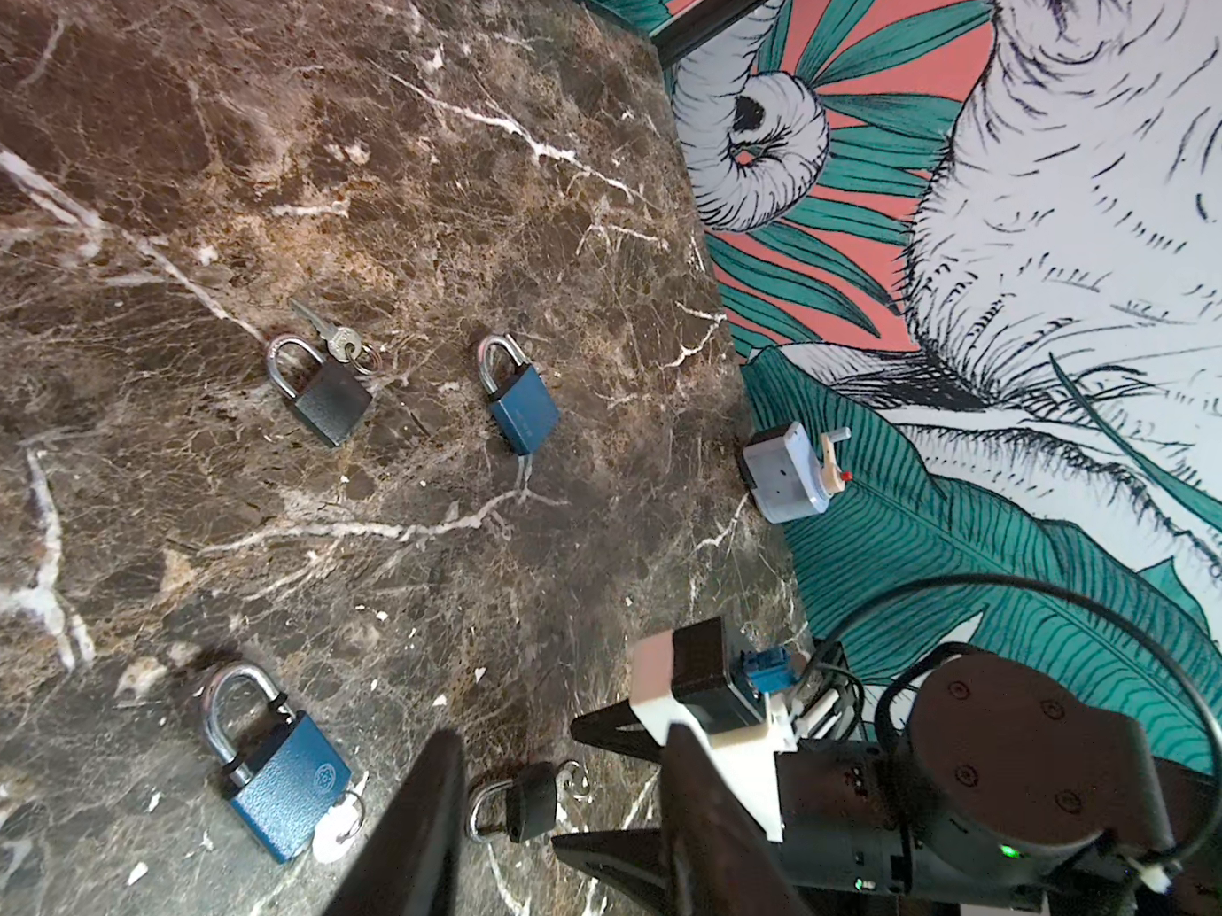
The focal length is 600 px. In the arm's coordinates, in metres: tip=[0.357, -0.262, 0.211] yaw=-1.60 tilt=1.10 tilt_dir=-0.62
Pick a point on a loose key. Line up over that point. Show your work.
Loose key: at (327, 337)
Where the gripper would land: (148, 707)
Error right in the picture ≈ 0.043 m
Error up in the picture ≈ 0.153 m
Picture right, in the arm's axes = (cos(yaw), sin(yaw)) = (cos(-1.60), sin(-1.60)) = (-0.029, -1.000)
Picture up, in the arm's axes = (-sin(yaw), cos(yaw)) = (1.000, -0.029)
Move = error right · picture right + error up · picture up = 0.043 · (-0.029, -1.000) + 0.153 · (1.000, -0.029) = (0.152, -0.047) m
Target = tip + move = (0.357, -0.262) + (0.152, -0.047) = (0.509, -0.309) m
Distance to move = √(0.152² + (-0.047)²) = 0.159 m
Already lined up (within 0.02 m)? 0.159 ≥ 0.02, so no
